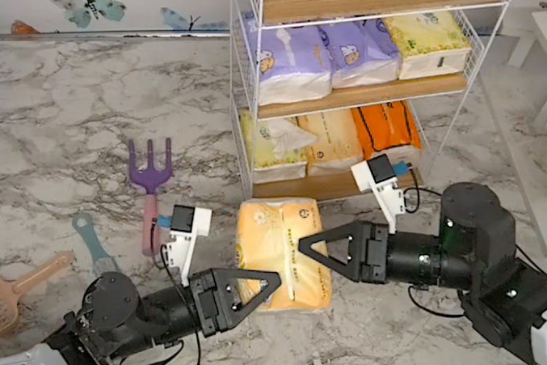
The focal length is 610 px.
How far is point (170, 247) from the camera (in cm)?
70.7
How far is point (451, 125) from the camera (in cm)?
109.5
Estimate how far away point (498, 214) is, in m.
0.604
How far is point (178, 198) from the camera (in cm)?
100.6
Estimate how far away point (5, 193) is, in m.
1.012
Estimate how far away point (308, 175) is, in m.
1.007
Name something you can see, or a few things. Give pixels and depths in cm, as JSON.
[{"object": "purple garden fork toy", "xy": [151, 178], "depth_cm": 102.6}, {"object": "green tissue pack middle shelf", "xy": [438, 44], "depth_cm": 80.2}]
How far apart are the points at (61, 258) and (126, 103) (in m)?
0.323
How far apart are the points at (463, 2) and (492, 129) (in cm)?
46.5
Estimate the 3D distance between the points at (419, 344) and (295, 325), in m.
0.175
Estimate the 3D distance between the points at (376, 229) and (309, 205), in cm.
8.8
